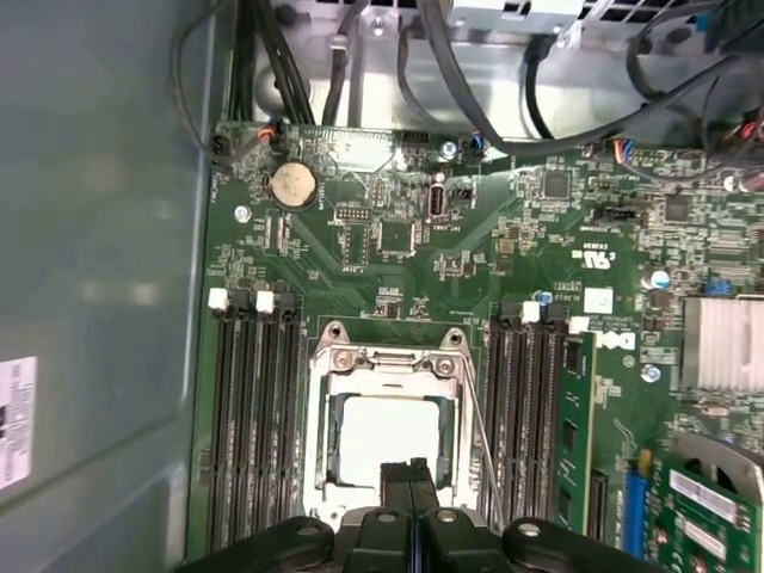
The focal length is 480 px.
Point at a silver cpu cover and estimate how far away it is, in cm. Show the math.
Location: (383, 402)
Edges: (307, 424), (472, 424)
Apparent size = 472 − 307 = 165 px
True size ≈ 7.5 cm
Depth = focal length × true size / apparent size = 480 × 7.5 / 165 = 21.8 cm
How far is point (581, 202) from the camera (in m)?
0.22
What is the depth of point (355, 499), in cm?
21.0
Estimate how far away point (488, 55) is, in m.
0.24
